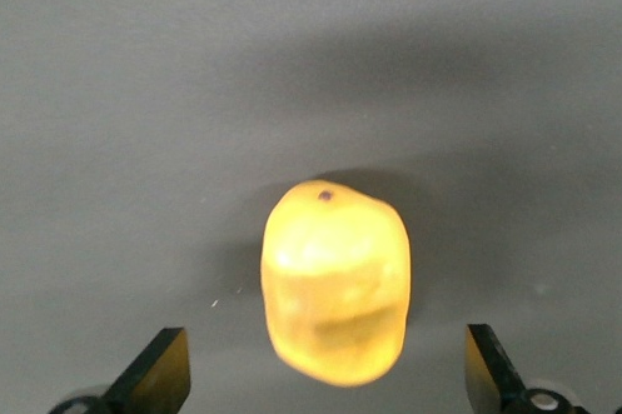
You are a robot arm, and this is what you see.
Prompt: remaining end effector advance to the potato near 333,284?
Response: Approximately 18 mm.

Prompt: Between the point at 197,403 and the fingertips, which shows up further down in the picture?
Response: The point at 197,403.

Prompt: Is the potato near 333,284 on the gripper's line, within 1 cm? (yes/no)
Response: No.

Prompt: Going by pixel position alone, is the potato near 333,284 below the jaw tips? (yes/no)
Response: No.

